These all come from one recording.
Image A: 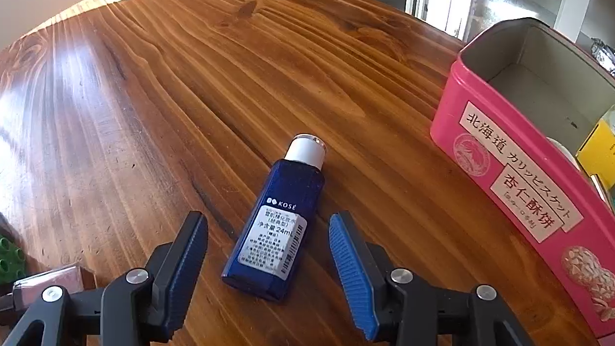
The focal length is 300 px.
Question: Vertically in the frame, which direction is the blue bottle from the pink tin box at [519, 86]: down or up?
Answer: down

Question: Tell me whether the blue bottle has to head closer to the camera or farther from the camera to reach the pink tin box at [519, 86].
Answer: farther

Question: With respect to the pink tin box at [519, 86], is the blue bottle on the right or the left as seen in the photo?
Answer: left

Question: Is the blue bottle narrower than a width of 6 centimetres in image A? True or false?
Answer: True

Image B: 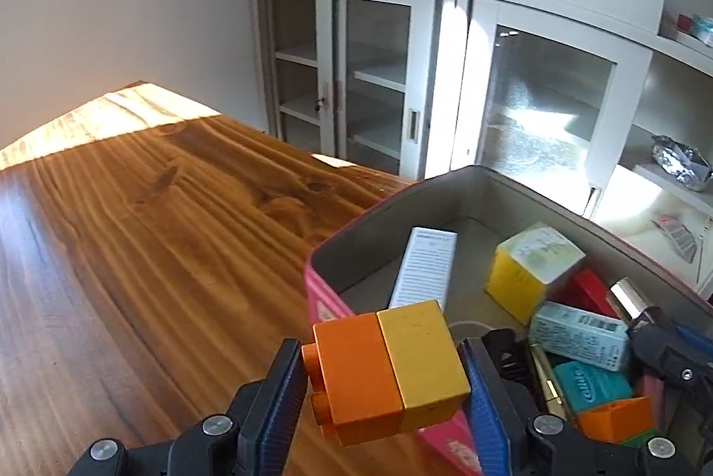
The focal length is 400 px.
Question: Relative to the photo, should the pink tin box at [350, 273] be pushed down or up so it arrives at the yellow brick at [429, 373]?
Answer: down

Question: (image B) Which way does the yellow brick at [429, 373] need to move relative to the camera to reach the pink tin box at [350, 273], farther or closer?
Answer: farther

